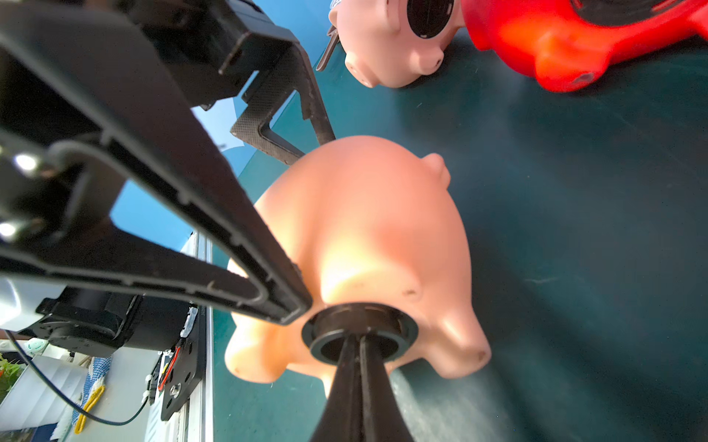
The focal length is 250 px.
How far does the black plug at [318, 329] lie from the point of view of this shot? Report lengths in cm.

8.8cm

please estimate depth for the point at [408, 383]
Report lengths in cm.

13.2cm

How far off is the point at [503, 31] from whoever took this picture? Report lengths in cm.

14.3cm

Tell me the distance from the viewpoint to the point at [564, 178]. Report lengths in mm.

127mm

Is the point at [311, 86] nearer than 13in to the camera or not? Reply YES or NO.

YES

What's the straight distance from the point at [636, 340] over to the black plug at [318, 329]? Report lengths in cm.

11.4cm

